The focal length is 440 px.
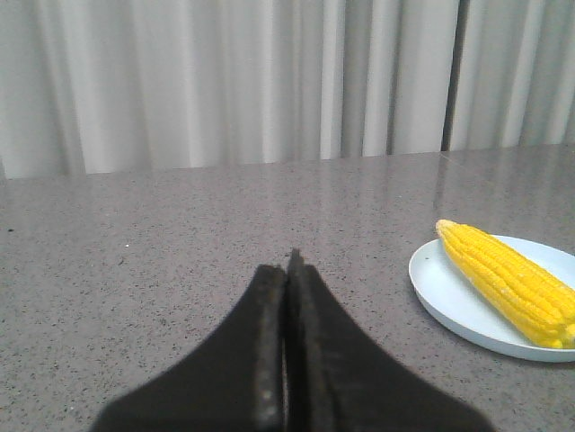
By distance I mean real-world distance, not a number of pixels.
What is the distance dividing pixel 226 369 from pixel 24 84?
78.2 cm

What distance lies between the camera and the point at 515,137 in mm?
890

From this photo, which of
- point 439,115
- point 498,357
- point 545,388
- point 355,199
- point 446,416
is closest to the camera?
point 446,416

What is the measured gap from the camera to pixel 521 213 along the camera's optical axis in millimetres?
594

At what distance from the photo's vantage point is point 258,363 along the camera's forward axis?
72 millimetres

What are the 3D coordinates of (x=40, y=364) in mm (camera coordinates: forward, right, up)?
(347, -193, -132)

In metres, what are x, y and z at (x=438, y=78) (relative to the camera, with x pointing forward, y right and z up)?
(0.813, 0.276, 0.215)

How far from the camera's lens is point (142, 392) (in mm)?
62

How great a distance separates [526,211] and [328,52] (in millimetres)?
400

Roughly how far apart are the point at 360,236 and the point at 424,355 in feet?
0.666

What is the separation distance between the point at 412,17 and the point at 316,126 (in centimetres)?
25.1

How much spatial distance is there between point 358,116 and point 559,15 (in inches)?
16.23

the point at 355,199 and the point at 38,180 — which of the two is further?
the point at 38,180

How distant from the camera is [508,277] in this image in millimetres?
382

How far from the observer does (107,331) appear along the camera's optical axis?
0.383 m

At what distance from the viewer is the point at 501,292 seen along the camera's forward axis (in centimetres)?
37.8

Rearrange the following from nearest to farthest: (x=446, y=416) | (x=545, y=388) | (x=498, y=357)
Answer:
1. (x=446, y=416)
2. (x=545, y=388)
3. (x=498, y=357)

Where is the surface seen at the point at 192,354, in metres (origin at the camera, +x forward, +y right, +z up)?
(0.074, -0.016, -0.026)

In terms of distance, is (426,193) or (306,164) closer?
(426,193)

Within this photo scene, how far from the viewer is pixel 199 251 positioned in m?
0.509

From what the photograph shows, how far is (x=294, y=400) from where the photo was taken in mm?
91

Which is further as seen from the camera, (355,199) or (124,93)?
(124,93)

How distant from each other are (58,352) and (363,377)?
1.200ft
